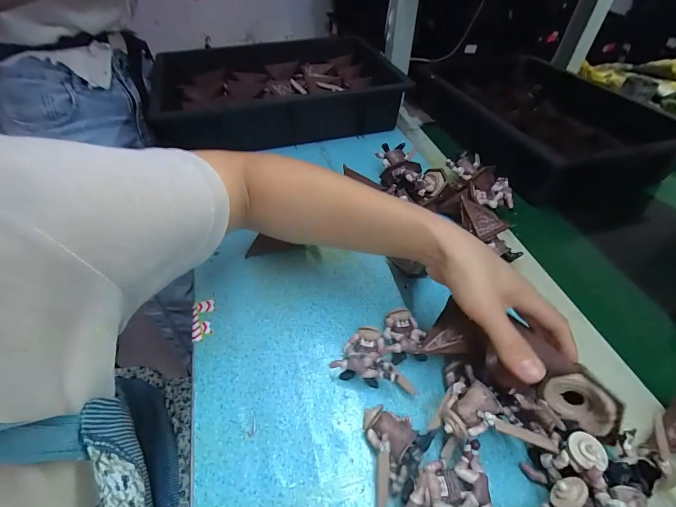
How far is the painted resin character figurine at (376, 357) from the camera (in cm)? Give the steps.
Edge pixels: (329, 367), (414, 389)
Actual size ≈ 8.9 cm
Size in pixels = sqrt((414 - 329)^2 + (389 - 367)^2) = 88 px
Focal length ≈ 340 px
Distance = focal length * actual size / size in pixels = 340 * 8.9 / 88 = 34.4 cm
